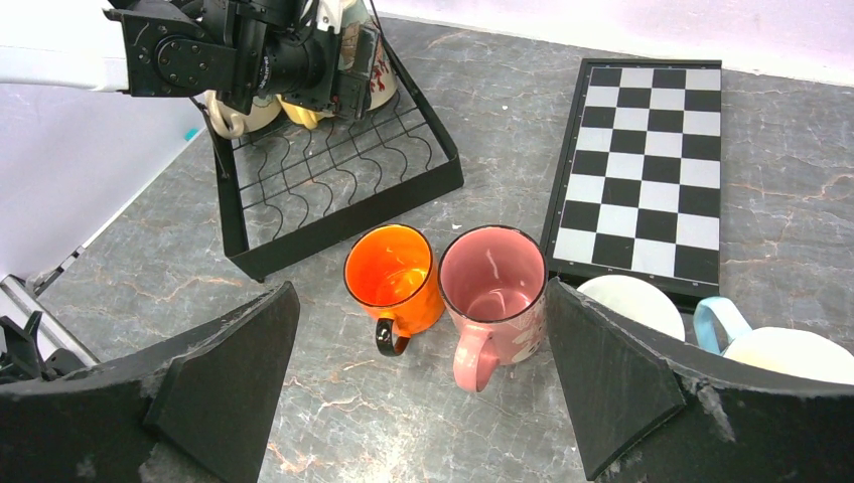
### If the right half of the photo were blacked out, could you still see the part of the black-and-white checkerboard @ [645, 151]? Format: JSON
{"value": "no"}

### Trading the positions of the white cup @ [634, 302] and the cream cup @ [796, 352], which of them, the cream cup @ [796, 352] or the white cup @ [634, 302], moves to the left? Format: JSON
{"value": "the cream cup"}

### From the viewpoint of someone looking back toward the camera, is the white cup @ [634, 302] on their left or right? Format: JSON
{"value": "left"}

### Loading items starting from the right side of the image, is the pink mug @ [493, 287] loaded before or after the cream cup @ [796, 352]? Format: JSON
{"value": "after"}

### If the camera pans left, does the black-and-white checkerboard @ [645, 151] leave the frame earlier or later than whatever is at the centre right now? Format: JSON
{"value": "earlier"}

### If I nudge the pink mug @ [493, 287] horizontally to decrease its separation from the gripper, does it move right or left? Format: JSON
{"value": "left"}

